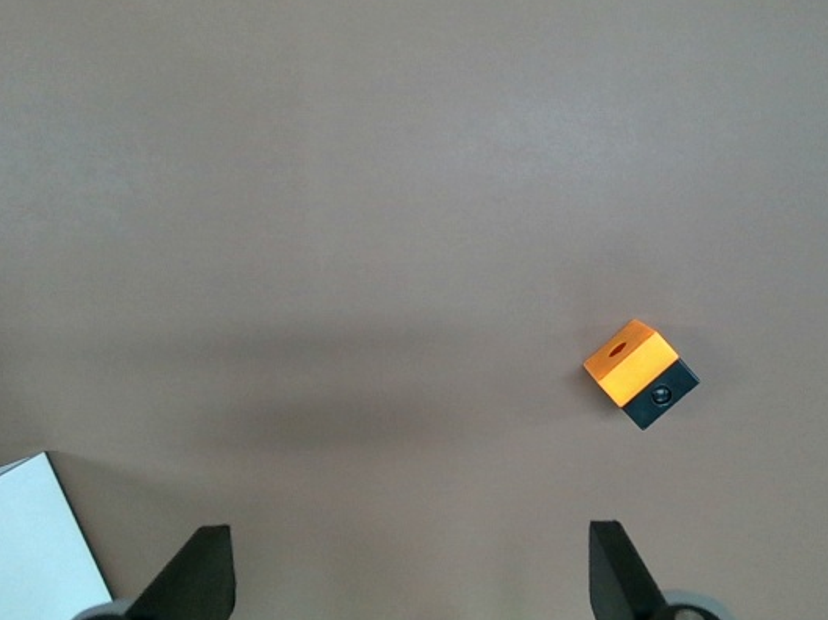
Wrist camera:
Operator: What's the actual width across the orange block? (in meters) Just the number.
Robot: 0.071
